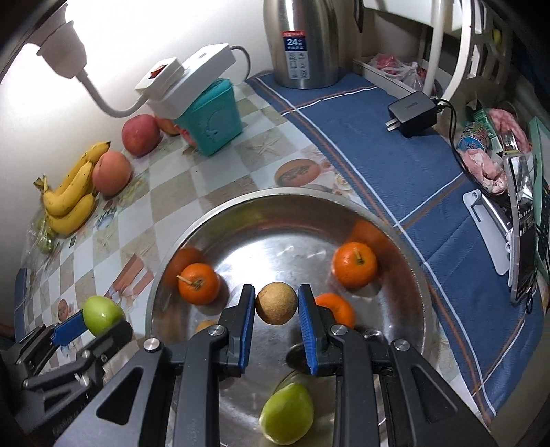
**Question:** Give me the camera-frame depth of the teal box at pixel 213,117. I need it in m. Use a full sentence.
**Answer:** The camera is separated from the teal box at pixel 213,117 by 0.219m.

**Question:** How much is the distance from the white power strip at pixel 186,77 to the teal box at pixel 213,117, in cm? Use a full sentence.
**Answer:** From the white power strip at pixel 186,77 to the teal box at pixel 213,117 it is 6.7cm.

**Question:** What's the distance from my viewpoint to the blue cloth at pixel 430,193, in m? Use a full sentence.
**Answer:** The z-distance from the camera to the blue cloth at pixel 430,193 is 0.191m.

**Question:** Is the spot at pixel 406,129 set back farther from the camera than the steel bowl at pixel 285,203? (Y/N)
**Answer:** Y

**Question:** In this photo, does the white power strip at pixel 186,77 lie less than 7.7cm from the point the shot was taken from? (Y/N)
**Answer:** N

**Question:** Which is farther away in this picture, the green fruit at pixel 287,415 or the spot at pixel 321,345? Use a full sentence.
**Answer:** Of the green fruit at pixel 287,415 and the spot at pixel 321,345, the more remote from the camera is the green fruit at pixel 287,415.

